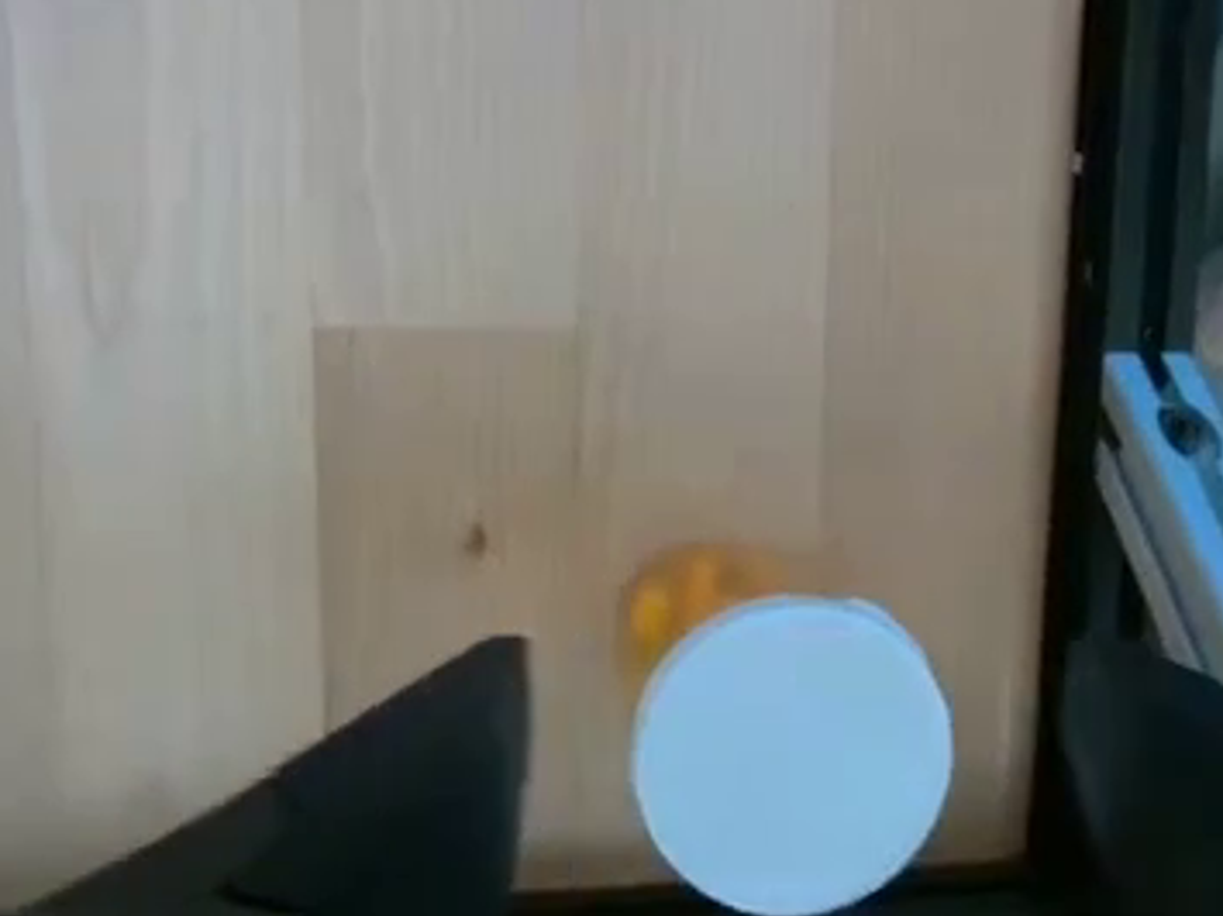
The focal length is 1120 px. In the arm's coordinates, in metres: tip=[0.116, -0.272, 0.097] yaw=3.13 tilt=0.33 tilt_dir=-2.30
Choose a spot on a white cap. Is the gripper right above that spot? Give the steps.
White cap: at (790, 735)
Going straight down, the gripper lands at: (694, 607)
Offset right in the image ≈ 0.013 m
Offset up in the image ≈ -0.018 m
Image right, in the arm's axes = (cos(yaw), sin(yaw)) = (cos(3.13), sin(3.13)) = (-1.000, 0.012)
Image up, in the arm's axes = (-sin(yaw), cos(yaw)) = (-0.012, -1.000)
Move = offset right × image right + offset up × image up = 0.013 × (-1.000, 0.012) + (-0.018) × (-0.012, -1.000) = (-0.013, 0.018) m
New position = tip + move = (0.116, -0.272) + (-0.013, 0.018) = (0.103, -0.254) m
Length of the move = √((-0.013)² + 0.018²) = 0.022 m
Lined up (within 0.02 m)? 0.022 ≥ 0.02, so no
